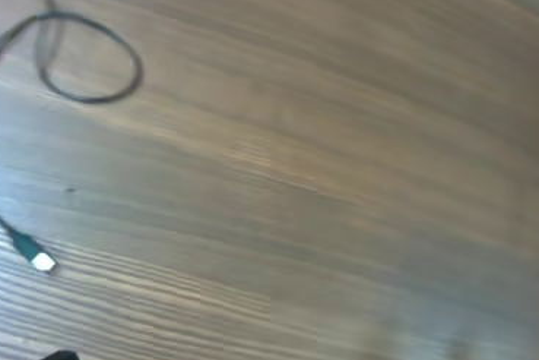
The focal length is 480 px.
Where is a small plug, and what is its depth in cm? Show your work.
Position in the image: (27, 246)
Endpoints: (12, 231), (51, 271)
Apparent span = √((51 − 12)² + (271 − 231)²) = 56 px
True span ≈ 4.7 cm
Distance = focal length × true span ÷ apparent span = 480 × 4.7 ÷ 56 = 40.3 cm
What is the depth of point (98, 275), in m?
0.42
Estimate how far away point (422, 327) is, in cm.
52.9
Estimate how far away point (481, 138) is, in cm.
62.2
